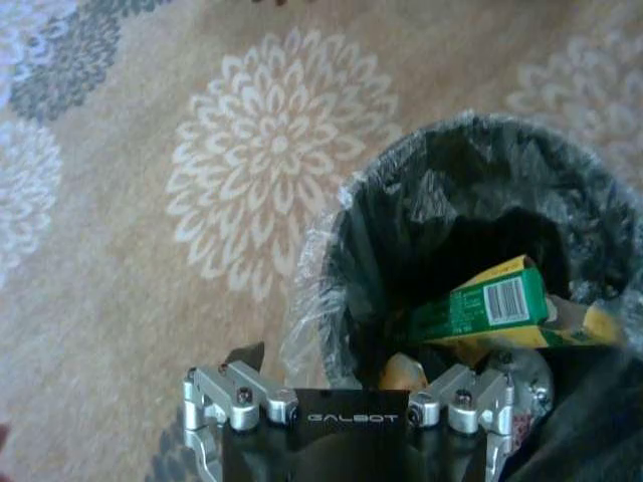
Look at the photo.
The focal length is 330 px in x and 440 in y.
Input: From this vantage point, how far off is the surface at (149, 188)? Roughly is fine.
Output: Approx. 708 mm
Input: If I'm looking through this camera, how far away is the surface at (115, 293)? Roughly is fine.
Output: Approx. 645 mm
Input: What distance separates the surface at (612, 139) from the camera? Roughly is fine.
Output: Approx. 564 mm
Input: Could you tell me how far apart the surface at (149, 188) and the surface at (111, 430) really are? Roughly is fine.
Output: Approx. 365 mm
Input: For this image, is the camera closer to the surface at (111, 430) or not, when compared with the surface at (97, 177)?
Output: Yes
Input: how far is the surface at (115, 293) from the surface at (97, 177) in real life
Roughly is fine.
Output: Approx. 237 mm
